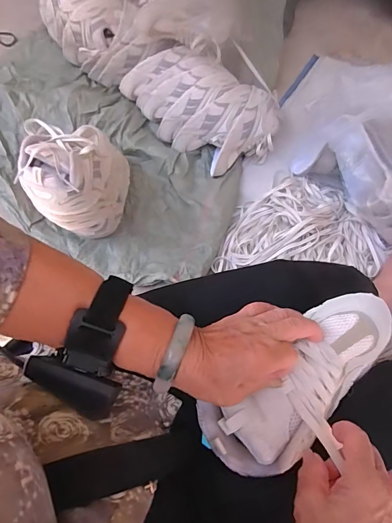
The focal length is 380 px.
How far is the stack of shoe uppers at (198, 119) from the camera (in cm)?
85.4
